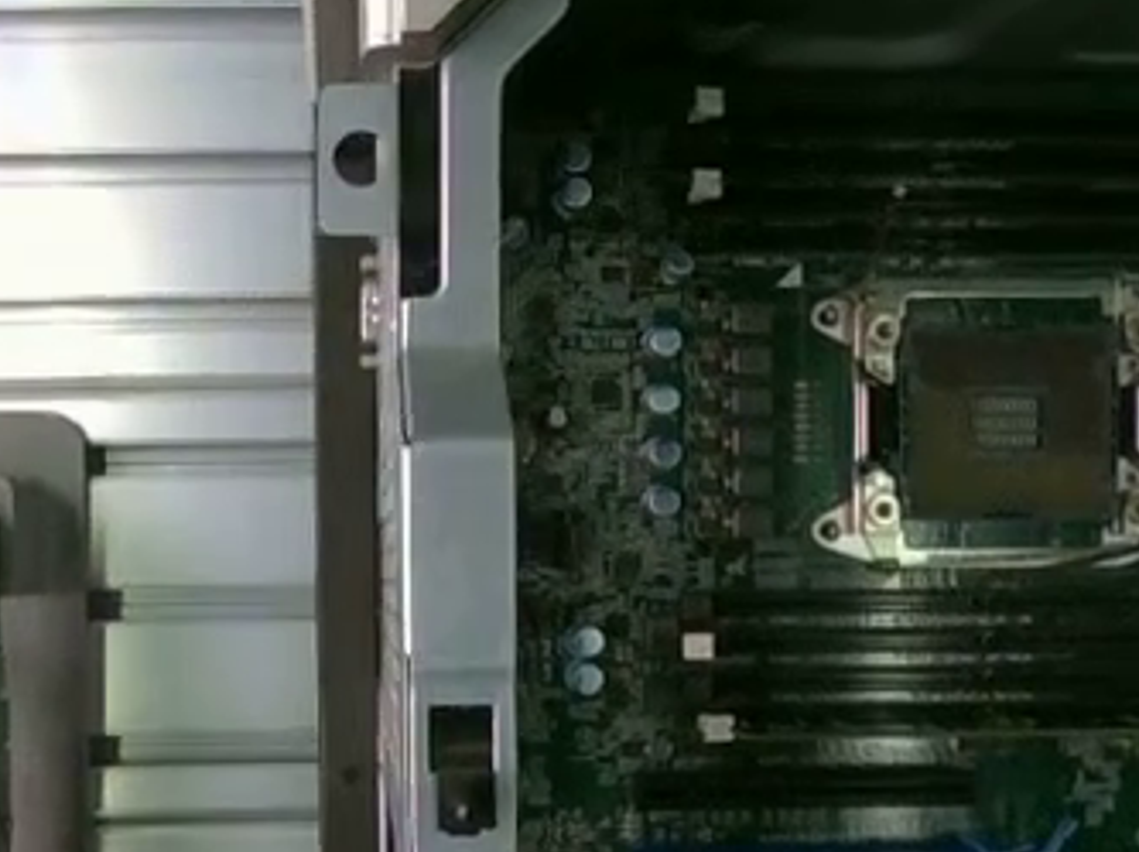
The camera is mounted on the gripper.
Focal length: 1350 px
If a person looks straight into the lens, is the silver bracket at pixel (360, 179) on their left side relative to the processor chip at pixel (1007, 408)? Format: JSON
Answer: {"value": "no"}
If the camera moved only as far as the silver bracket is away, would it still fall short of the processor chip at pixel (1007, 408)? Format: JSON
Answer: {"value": "yes"}
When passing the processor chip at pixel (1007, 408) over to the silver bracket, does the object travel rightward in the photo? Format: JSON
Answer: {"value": "no"}
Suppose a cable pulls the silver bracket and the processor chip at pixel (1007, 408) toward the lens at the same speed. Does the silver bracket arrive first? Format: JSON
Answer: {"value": "yes"}
